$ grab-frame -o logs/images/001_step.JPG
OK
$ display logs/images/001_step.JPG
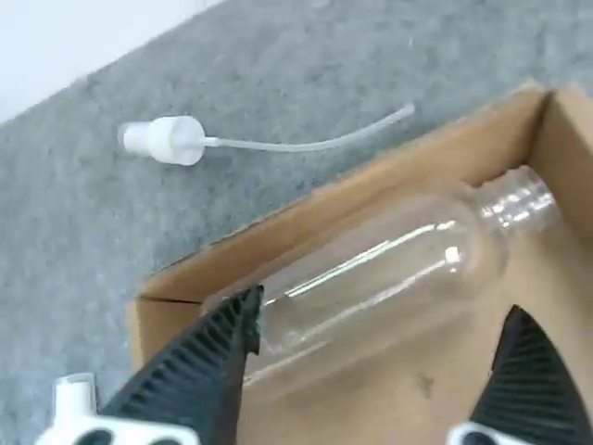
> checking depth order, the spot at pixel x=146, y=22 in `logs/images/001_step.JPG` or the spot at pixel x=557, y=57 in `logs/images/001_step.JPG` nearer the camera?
The spot at pixel x=557, y=57 in `logs/images/001_step.JPG`.
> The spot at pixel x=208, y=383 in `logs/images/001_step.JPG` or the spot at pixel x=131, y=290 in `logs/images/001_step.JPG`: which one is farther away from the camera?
The spot at pixel x=131, y=290 in `logs/images/001_step.JPG`.
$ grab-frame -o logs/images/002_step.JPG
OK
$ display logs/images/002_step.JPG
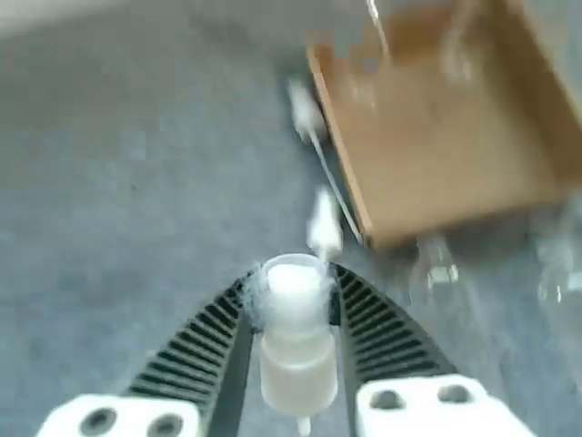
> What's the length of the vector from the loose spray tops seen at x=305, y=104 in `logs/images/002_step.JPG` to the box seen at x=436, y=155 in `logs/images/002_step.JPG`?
Around 10.7 centimetres.
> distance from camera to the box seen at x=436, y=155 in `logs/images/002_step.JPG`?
Around 30.8 centimetres.
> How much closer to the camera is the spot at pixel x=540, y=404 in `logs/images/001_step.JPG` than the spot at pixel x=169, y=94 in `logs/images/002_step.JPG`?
27.6 centimetres.
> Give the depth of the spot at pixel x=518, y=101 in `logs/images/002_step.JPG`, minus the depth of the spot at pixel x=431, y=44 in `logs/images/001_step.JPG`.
14.8 centimetres.
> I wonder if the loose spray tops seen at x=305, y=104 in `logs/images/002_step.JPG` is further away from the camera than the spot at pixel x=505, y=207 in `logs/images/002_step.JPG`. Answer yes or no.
Yes.
